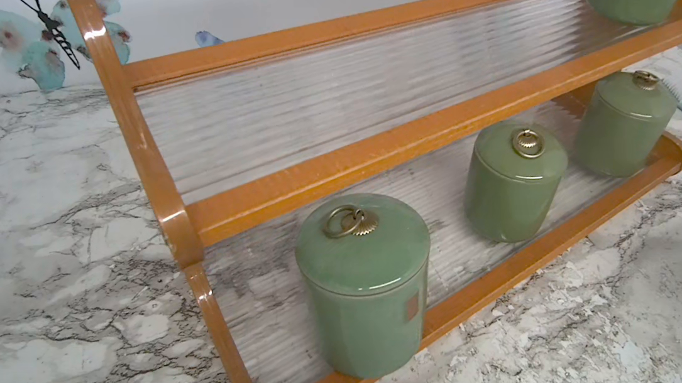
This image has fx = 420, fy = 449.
[request] Distance of the green canister at <363, 239> from the lens? Report lengths in mm.
[reply] 237 millimeters from the camera.
[request] For a 100 millimeters opening, is the green canister at <363, 239> narrow enough?
[reply] Yep
[request] Tell me how long the green canister at <363, 239> is, end to end. Report lengths in mm.
[reply] Somewhere around 108 millimeters.
